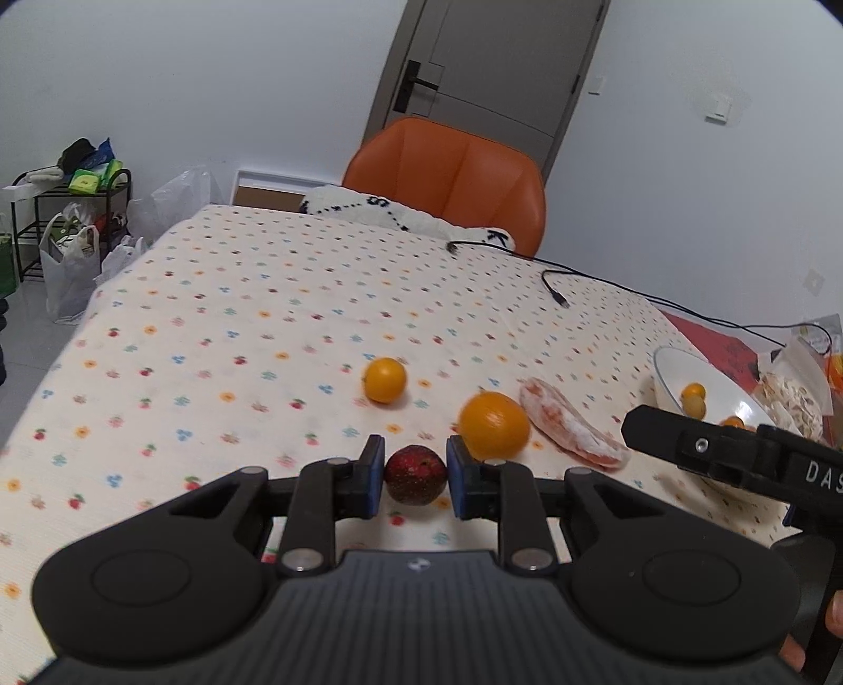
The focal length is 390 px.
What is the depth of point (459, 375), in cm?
26.2
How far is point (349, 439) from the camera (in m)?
0.188
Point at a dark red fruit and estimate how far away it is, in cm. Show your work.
Position in the image: (415, 476)
Opposite edges: (416, 444), (416, 505)
Size in the image = 505 − 444 = 61 px
True size ≈ 2.3 cm
Depth = focal length × true size / size in the image = 390 × 2.3 / 61 = 14.7 cm
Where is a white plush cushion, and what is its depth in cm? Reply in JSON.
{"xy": [411, 216], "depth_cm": 80.8}
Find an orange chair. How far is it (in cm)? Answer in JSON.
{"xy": [448, 174], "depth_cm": 87.3}
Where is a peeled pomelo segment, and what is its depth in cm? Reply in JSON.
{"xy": [571, 431], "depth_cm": 21.8}
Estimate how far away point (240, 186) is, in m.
1.348
